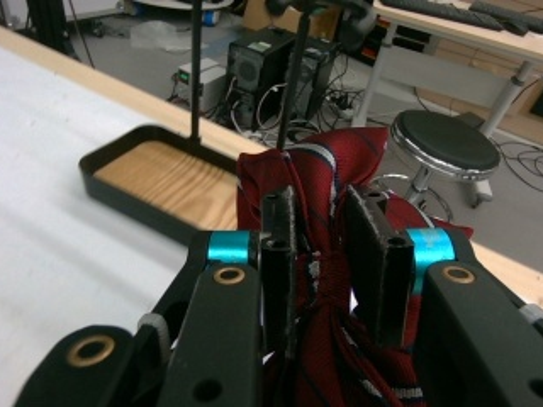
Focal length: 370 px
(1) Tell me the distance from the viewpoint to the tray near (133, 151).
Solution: 1.2 ft.
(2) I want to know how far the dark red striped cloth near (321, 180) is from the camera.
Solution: It's roughly 0.4 ft from the lens.
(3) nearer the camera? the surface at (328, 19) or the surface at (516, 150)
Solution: I'd say the surface at (516, 150).
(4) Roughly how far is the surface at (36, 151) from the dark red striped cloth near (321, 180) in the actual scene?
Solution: The distance is about 1.1 ft.
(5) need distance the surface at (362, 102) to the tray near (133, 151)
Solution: About 5.1 ft.
